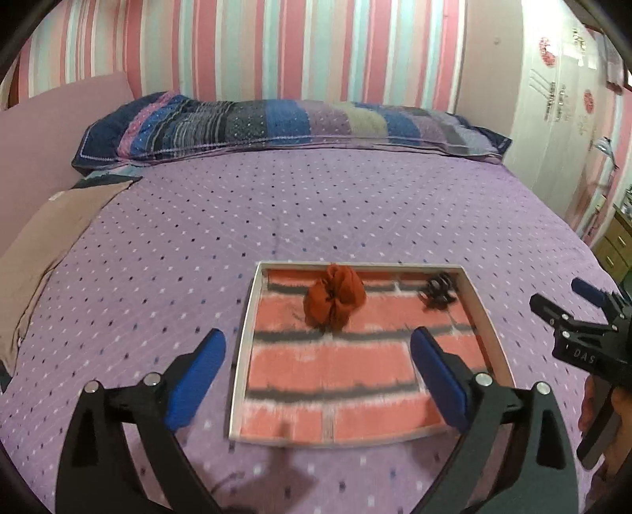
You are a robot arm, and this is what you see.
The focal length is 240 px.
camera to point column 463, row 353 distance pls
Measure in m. 0.276
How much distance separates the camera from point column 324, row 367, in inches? 10.5
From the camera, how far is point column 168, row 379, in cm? 6.9
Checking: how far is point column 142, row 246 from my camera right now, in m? 0.408
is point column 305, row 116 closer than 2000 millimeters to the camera Yes
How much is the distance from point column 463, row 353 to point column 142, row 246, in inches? 23.6
